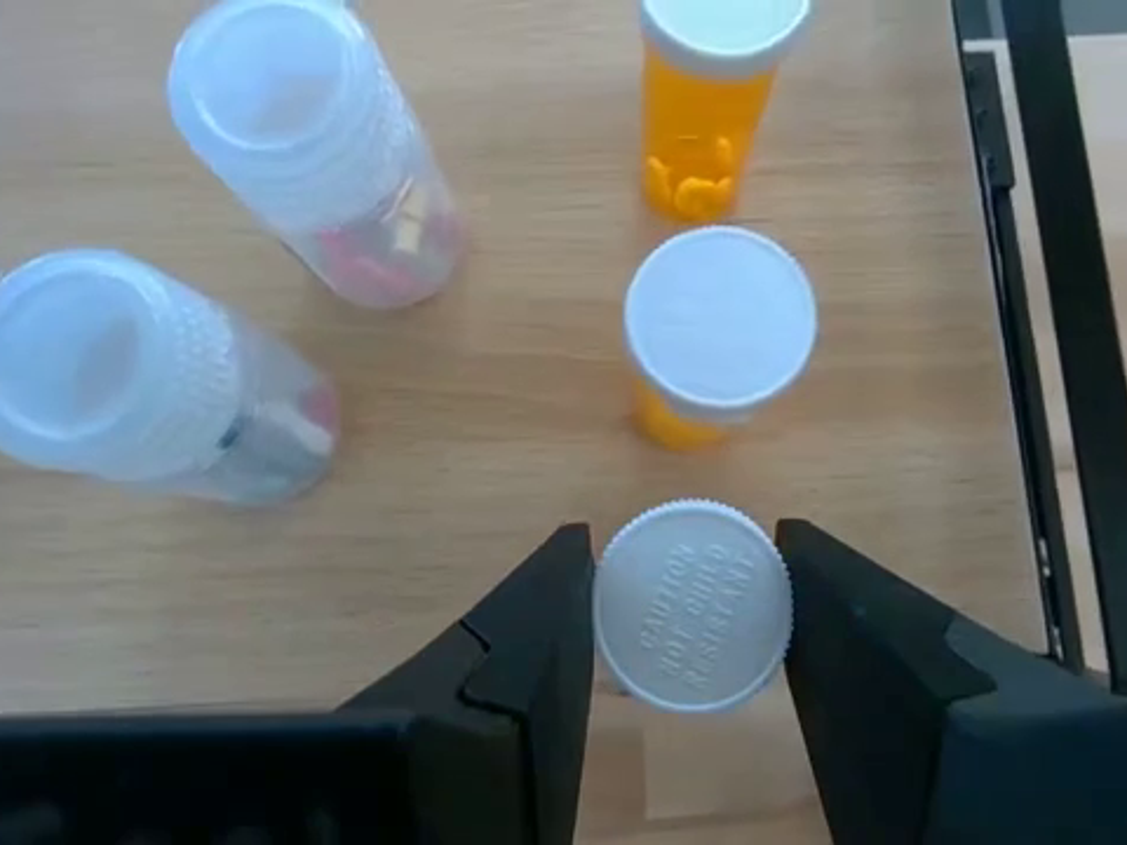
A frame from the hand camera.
Operator: How wide is the white cap, so I know how far to open the claw, in centimeters? Just the number.
Robot: 2.6
Operator: I want to know how far the orange bottle is from the camera. (in centimeters) Just the number.
Robot: 9.3
Operator: how far away is the white cap located at (x=719, y=318) from the orange bottle located at (x=691, y=604)
(in centimeters) Just the number.
Robot: 3.8
